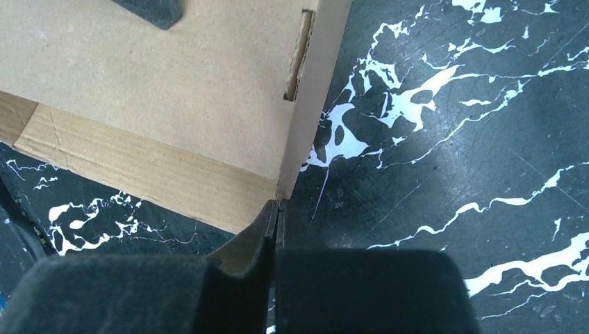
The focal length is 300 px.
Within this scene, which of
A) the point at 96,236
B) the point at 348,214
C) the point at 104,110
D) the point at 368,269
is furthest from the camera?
the point at 96,236

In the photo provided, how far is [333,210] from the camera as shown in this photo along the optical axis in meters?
0.165

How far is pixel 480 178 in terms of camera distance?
142 mm

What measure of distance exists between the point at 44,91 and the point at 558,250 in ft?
0.799

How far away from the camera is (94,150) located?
174mm

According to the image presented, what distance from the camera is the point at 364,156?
0.154 metres

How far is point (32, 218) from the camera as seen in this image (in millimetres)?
238

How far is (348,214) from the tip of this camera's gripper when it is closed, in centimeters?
4.0

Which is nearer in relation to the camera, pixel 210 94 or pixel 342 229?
pixel 210 94

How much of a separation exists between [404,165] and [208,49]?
10.4 centimetres

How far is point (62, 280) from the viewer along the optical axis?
0.103ft

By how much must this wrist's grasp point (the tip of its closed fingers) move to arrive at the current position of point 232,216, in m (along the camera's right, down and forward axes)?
(-0.026, 0.007, 0.013)

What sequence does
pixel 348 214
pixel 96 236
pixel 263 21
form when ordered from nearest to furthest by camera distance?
1. pixel 263 21
2. pixel 348 214
3. pixel 96 236

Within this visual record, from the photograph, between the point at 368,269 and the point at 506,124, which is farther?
the point at 506,124

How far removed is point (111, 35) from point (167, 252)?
140 mm

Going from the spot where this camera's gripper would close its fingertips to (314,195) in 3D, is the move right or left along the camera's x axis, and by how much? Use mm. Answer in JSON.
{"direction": "right", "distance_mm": 19}

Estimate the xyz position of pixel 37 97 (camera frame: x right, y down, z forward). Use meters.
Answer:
(-0.113, -0.032, 0.130)

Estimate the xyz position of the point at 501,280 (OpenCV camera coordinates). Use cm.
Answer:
(10.4, 5.6, 15.0)

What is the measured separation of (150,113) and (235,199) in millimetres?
61

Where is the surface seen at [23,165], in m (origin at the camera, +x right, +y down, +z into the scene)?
(-0.203, -0.004, 0.223)

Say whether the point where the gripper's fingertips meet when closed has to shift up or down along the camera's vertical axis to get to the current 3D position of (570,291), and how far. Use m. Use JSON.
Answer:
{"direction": "down", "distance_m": 0.041}

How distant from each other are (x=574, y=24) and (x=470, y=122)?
51 millimetres

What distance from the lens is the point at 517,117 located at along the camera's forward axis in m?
0.132

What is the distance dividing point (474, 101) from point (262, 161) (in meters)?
0.100

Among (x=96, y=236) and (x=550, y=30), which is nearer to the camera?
(x=550, y=30)

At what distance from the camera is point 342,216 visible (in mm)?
165

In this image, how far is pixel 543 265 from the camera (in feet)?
0.470
